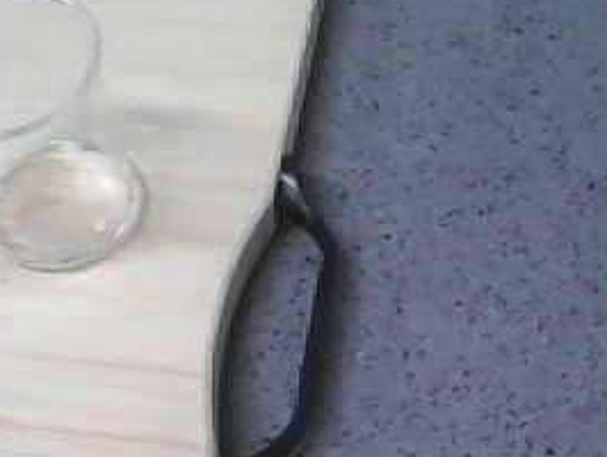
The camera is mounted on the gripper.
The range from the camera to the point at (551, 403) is 29.2 cm.
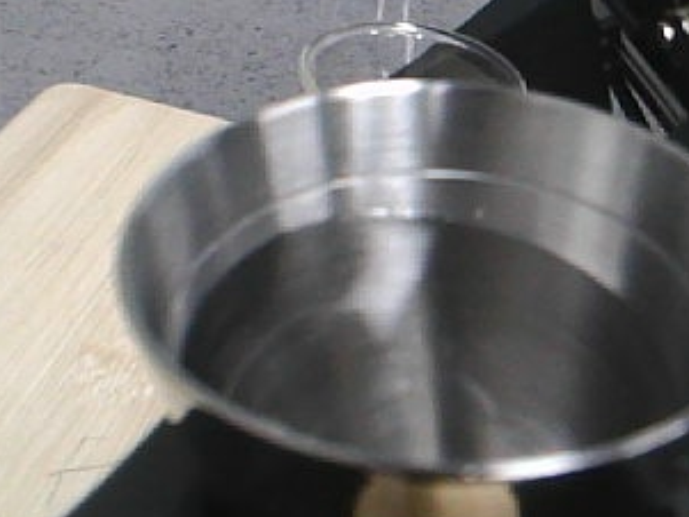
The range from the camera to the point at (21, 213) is 28.9 cm.
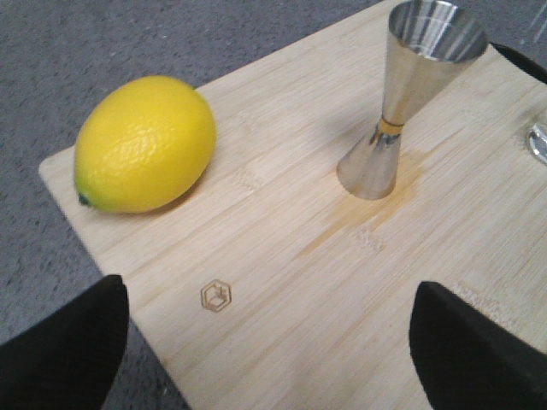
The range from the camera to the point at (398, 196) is 28.1 cm.
